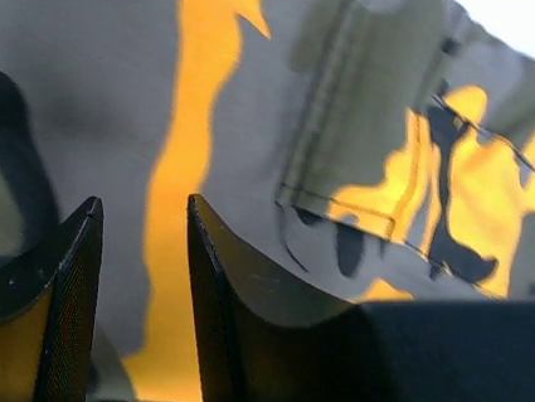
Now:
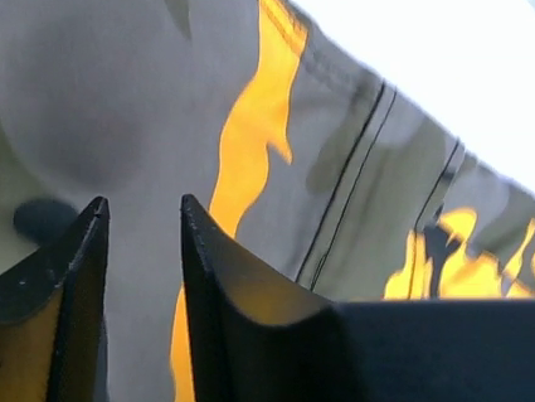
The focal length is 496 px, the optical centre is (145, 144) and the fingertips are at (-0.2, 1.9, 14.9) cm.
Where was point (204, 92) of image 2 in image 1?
out of view
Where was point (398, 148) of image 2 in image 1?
[391, 15]
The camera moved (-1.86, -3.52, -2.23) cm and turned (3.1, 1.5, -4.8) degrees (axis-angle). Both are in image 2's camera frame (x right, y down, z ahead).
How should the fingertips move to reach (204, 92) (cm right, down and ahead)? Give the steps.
Same point in image 1: out of view, so can't triangulate
Depth ~ 18.7 cm
Right of the camera = (x - centre x) * depth / focal length = (204 - 145) * 18.7 / 496 = 2.2 cm
Down from the camera = (y - centre y) * depth / focal length = (92 - 144) * 18.7 / 496 = -2.0 cm
From the fingertips = (right, down, depth) - fingertips = (2.2, -2.0, 18.7) - (-0.2, 1.9, 14.9) = (2.4, -3.9, 3.8) cm
Is that point where the fingertips would close? no
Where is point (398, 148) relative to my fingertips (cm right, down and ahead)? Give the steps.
Same point in image 1: (391, 15)
Lens distortion: small
With the camera's turn undone = (391, 15) rotated by (-3.1, -1.5, 4.8) degrees = (381, 65)
Parallax in y = 65 - 148 = -83 px
Pixels from centre = 65 - 144 = -79 px
Depth = (focal length * move down - pixels from centre * move ahead) / parallax = (496 * (-3.52) - (-79) * (-2.23)) / (-83) = (-1745.92 - 176.17) / (-83) = -1922.09 / (-83) = 23.2 cm
Right of the camera = (x - centre x) * depth / focal length = (398 - 145) * 23.2 / 496 = 11.8 cm
Down from the camera = (y - centre y) * depth / focal length = (148 - 144) * 23.2 / 496 = 0.2 cm
From the fingertips = (right, down, depth) - fingertips = (11.8, 0.2, 23.2) - (-0.2, 1.9, 14.9) = (12.0, -1.7, 8.3) cm
Is that point where the fingertips would close? no
